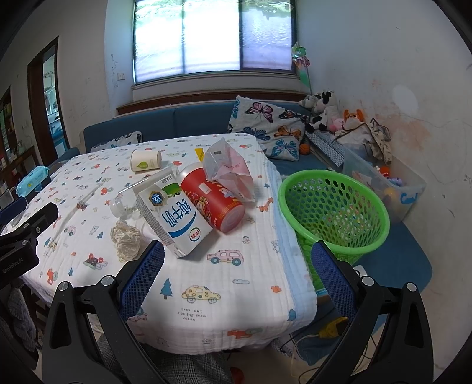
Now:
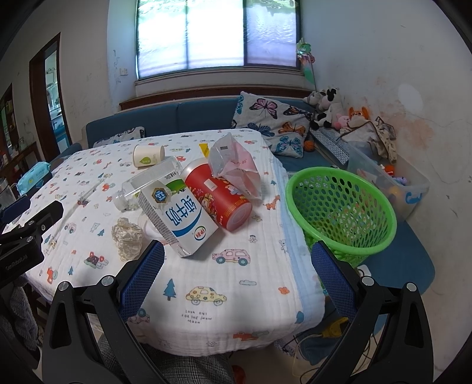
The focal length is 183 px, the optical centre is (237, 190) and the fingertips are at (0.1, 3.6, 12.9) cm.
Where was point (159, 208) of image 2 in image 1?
[156, 210]
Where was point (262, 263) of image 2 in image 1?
[255, 263]
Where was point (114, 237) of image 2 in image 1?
[113, 239]
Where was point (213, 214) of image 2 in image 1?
[207, 216]
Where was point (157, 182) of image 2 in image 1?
[153, 185]
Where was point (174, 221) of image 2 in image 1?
[170, 223]
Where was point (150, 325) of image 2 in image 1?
[148, 323]
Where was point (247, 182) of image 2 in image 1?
[240, 185]
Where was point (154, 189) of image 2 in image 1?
[151, 192]
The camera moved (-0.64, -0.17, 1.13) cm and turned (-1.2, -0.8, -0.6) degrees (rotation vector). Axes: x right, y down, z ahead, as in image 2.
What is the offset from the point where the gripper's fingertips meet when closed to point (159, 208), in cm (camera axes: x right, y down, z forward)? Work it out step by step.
In image 1: (156, 210)
Lens distortion: small
Corrected for the turn = (156, 210) rotated by (1.2, 0.8, 0.6) degrees = (159, 205)
Parallax in y = 205 − 208 = -3 px, too small to triangulate
Estimated depth ≈ 21.5 cm
Right of the camera ≈ -9.9 cm
Down from the camera ≈ 2.3 cm
Offset = (right, down, depth) − fingertips = (-9.9, 2.3, 21.5) − (0.1, 3.6, 12.9) = (-10.0, -1.3, 8.6) cm
Between the fingers? no
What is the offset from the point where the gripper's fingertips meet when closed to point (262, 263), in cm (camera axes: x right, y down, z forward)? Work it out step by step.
In image 1: (255, 263)
Lens distortion: small
Corrected for the turn = (255, 263) rotated by (1.2, 0.8, 0.6) degrees = (257, 259)
Parallax in x = 257 − 262 = -5 px, too small to triangulate
Estimated depth ≈ 23.8 cm
Right of the camera ≈ 3.5 cm
Down from the camera ≈ 10.2 cm
Offset = (right, down, depth) − fingertips = (3.5, 10.2, 23.8) − (0.1, 3.6, 12.9) = (3.4, 6.6, 10.9) cm
Between the fingers? no
